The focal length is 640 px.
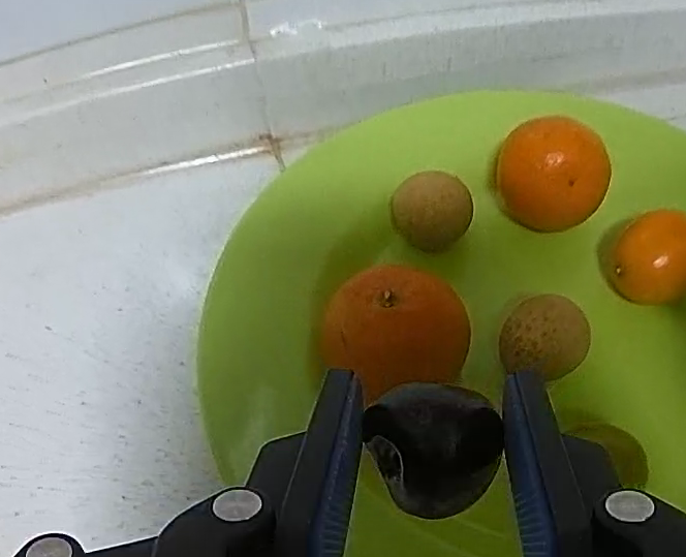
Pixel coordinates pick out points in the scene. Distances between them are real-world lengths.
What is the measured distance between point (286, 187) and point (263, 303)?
4.8cm

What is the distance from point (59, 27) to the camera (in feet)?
0.718

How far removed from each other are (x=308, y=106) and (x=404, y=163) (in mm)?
53

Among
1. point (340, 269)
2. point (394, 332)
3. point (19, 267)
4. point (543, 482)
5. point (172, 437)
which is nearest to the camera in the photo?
point (543, 482)

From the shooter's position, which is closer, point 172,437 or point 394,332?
point 394,332

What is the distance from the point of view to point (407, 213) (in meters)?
0.210

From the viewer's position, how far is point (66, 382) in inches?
8.13

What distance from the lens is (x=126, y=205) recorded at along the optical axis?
25.6 centimetres

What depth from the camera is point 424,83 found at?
0.853 feet

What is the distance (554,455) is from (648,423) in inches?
4.24

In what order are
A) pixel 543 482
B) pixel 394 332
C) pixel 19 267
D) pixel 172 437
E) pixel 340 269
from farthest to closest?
pixel 19 267 → pixel 340 269 → pixel 172 437 → pixel 394 332 → pixel 543 482

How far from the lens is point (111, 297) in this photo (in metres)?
0.227

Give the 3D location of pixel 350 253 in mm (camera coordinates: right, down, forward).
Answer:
(3, -8, 217)

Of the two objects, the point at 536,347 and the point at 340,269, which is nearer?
the point at 536,347

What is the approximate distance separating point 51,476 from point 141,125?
0.141 meters

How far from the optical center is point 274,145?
0.268 m

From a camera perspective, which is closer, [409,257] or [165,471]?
[165,471]

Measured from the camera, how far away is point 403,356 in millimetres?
168

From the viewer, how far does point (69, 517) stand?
0.177 m

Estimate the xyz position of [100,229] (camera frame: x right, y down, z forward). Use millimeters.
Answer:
(-100, -18, 249)

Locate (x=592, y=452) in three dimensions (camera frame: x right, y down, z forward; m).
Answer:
(0.038, 0.028, 0.091)

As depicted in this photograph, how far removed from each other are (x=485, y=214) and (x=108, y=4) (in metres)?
0.165
